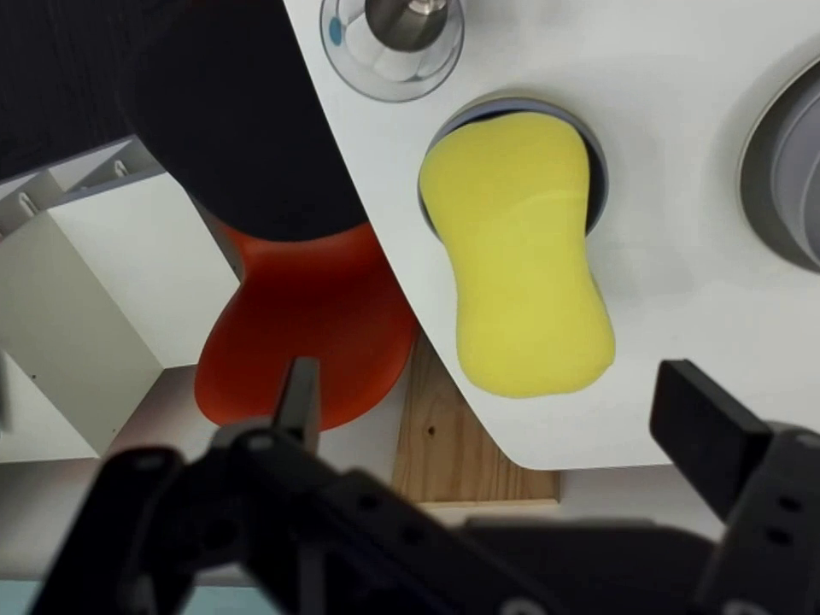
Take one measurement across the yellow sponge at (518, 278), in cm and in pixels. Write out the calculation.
Actual size ~ 21.7 cm
Opposite edges: (495, 118), (535, 395)
Apparent size = sqrt((535 - 495)**2 + (395 - 118)**2) = 280 px
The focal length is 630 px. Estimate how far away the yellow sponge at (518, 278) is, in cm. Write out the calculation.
Depth = focal length * actual size / apparent size = 630 * 21.7 / 280 = 48.8 cm
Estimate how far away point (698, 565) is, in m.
0.088
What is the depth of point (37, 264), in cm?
119.0
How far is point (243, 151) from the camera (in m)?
0.997
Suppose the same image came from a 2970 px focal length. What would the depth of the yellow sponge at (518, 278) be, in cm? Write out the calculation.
Depth = focal length * actual size / apparent size = 2970 * 21.7 / 280 = 230.2 cm
